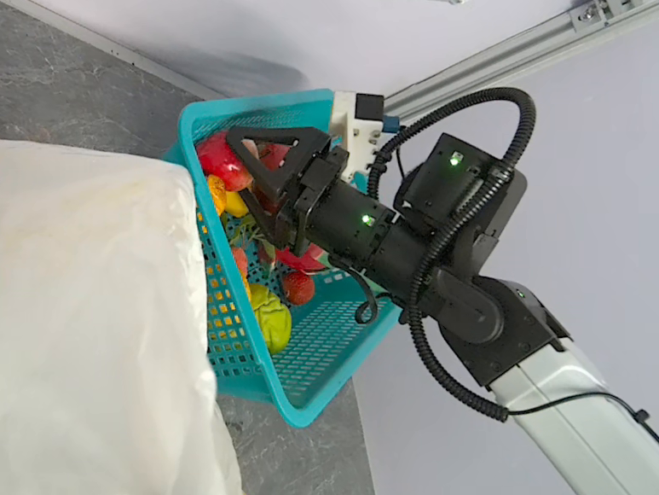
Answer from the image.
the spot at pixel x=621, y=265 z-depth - 78 cm
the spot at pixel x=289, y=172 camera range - 48 cm
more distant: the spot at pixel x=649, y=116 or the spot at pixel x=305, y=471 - the spot at pixel x=649, y=116
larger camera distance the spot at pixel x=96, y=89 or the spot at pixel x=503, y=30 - the spot at pixel x=503, y=30
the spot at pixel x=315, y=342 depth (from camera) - 63 cm
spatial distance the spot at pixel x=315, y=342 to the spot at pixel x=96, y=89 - 33 cm
